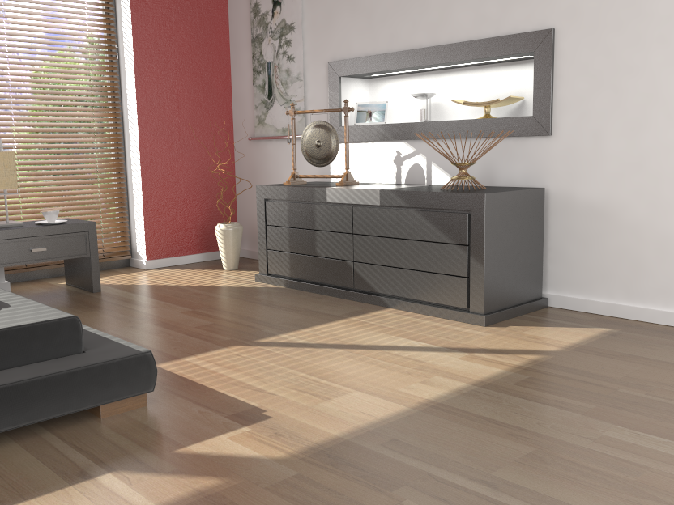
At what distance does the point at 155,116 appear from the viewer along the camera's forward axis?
16.5 feet

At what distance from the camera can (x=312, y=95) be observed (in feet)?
15.8

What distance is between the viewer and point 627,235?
3.35 metres

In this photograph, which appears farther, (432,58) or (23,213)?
(23,213)

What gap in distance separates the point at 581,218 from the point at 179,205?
2913 mm

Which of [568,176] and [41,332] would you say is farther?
[568,176]

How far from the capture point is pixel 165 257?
5.19 metres

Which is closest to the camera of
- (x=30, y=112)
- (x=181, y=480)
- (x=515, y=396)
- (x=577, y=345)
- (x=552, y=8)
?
(x=181, y=480)

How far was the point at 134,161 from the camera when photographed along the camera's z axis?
5042 mm

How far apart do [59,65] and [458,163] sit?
9.23 feet

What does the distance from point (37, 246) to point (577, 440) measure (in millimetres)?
3153

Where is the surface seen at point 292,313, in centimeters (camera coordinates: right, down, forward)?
(-23, 31, 363)

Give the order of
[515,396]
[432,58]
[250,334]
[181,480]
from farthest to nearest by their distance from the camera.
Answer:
[432,58] > [250,334] > [515,396] > [181,480]

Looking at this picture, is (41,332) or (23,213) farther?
(23,213)

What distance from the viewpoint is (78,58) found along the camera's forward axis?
4.87 meters

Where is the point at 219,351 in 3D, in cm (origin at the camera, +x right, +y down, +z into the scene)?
(-48, 41, 296)

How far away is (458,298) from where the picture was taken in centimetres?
340

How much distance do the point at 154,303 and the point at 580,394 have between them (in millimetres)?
2406

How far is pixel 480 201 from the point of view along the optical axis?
128 inches

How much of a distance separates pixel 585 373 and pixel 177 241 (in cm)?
341

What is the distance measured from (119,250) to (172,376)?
270 centimetres

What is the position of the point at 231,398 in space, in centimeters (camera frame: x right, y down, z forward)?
(-35, 49, 240)

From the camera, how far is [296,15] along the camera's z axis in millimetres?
4810
